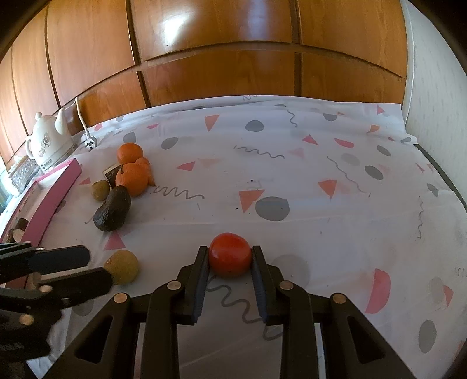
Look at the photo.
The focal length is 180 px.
Not the length, the width: how wide is the red tomato?
Answer:
27 millimetres.
depth of the red tomato
Answer:
104 millimetres.
